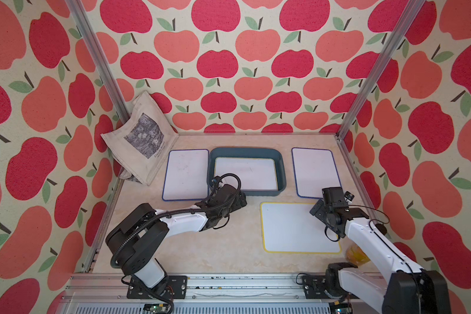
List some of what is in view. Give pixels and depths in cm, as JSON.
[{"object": "teal plastic storage box", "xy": [254, 152], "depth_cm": 106.8}, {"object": "beige printed canvas bag", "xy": [139, 147], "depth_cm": 104.1}]
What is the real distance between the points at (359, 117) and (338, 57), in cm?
36.0
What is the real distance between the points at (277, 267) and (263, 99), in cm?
76.4
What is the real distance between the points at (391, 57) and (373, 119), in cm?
26.2
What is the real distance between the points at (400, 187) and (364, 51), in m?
0.578
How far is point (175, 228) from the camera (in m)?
0.517
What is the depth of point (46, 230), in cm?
67.8
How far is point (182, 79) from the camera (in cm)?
102.0
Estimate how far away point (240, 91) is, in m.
1.077
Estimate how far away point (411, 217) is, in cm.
79.0
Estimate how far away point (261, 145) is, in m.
1.179
